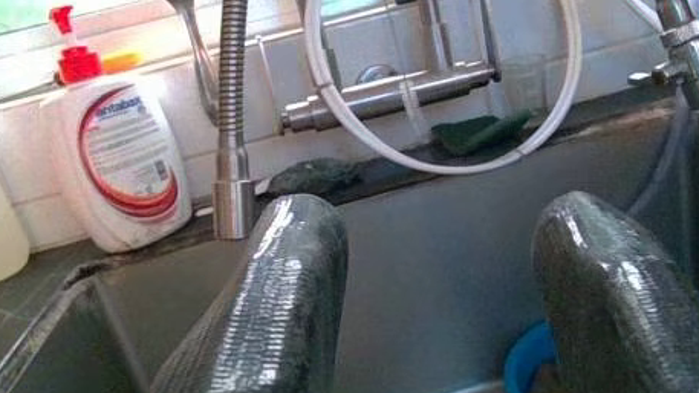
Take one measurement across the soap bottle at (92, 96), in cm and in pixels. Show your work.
True span ≈ 18.5 cm
Edges: (60, 8), (146, 244)
Span in pixels = √((146 - 60)² + (244 - 8)²) = 251 px
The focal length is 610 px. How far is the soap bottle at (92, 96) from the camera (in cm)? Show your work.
Depth = focal length × true span / span in pixels = 610 × 18.5 / 251 = 45.0 cm
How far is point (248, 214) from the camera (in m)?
0.34
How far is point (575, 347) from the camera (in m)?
0.08
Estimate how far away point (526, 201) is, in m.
0.52
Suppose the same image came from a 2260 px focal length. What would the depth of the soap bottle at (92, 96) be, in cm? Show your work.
Depth = focal length × true span / span in pixels = 2260 × 18.5 / 251 = 166.6 cm
